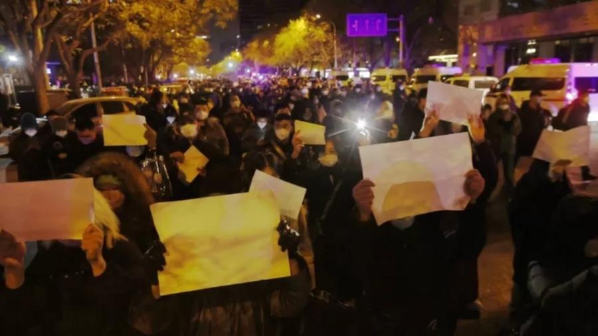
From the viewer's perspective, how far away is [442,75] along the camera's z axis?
24.6 m

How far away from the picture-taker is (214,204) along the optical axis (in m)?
2.38

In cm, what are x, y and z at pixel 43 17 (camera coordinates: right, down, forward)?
(-719, -423, 1457)

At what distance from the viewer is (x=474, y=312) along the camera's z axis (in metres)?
3.98

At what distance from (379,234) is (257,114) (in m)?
5.46

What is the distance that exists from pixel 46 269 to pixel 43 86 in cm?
1410

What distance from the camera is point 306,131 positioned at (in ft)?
17.7

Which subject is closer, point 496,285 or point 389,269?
point 389,269

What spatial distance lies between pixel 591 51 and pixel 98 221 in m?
29.0

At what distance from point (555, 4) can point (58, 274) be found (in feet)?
102

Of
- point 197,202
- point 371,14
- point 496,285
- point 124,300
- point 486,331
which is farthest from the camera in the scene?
point 371,14

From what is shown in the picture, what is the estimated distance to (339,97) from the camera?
15.1 metres

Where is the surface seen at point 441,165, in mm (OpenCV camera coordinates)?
(797, -17, 2896)

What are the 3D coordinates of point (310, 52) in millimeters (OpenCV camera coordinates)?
(1345, -13411, 59906)

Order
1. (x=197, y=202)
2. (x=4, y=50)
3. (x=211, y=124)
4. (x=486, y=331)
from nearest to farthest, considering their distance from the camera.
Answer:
(x=197, y=202), (x=486, y=331), (x=211, y=124), (x=4, y=50)

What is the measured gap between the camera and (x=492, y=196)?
8430mm

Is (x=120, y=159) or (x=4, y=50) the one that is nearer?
(x=120, y=159)

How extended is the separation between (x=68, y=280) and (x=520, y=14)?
32940 millimetres

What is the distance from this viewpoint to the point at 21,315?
2752mm

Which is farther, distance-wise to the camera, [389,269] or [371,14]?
[371,14]

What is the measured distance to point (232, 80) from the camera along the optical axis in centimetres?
6619

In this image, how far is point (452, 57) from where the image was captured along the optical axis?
4534 cm

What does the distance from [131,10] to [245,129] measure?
35.8 feet
